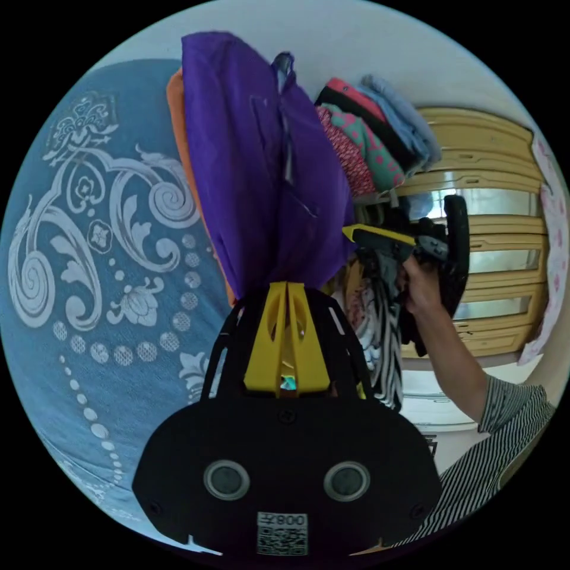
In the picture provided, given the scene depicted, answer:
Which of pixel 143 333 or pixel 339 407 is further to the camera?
pixel 143 333

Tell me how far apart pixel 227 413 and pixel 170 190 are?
272mm

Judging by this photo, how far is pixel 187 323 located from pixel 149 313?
0.179 ft

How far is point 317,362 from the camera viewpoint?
0.071 meters

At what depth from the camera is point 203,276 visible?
22.6 cm

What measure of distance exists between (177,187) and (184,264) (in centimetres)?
11.8

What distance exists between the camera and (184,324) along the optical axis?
198 millimetres

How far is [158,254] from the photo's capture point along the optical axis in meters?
0.174

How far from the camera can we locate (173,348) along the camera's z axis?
0.183 meters

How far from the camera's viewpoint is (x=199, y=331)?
0.216 m

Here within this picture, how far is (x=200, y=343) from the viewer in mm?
215

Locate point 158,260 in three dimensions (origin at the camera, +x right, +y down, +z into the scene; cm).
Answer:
(-16.5, -3.9, 17.4)

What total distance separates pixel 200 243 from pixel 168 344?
14.8 cm

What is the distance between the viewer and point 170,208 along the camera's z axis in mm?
182

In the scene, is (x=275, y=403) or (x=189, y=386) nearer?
(x=275, y=403)

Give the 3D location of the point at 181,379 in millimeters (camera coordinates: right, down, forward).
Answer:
(-147, 123, 185)

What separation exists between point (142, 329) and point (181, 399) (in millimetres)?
115

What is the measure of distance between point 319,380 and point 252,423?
33 mm

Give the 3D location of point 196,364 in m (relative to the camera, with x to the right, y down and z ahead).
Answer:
(-0.132, 0.107, 0.205)

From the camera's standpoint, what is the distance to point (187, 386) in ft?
0.623

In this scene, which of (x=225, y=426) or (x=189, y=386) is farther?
(x=189, y=386)
